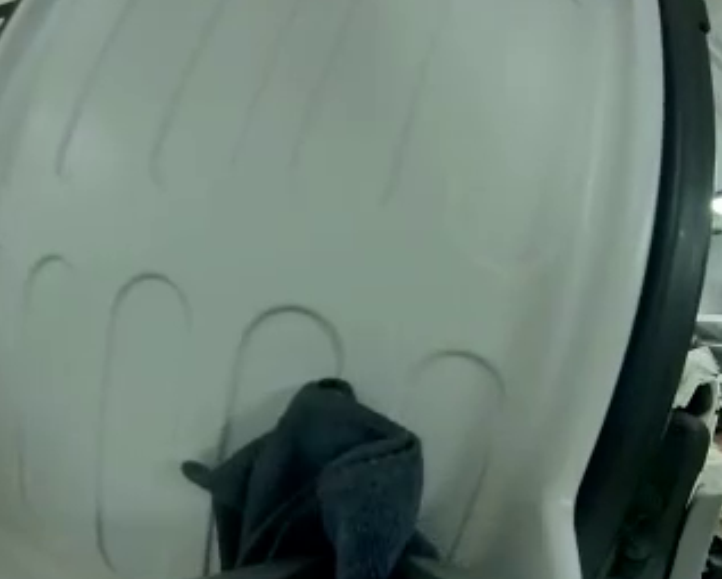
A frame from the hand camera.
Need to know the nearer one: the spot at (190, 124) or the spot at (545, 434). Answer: The spot at (545, 434)
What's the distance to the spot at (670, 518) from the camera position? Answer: About 66.4 cm
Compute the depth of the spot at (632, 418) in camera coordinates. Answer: About 9.8 cm
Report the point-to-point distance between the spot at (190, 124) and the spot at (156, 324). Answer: About 8.2 cm
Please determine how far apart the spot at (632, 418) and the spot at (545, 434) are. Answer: About 3.3 cm
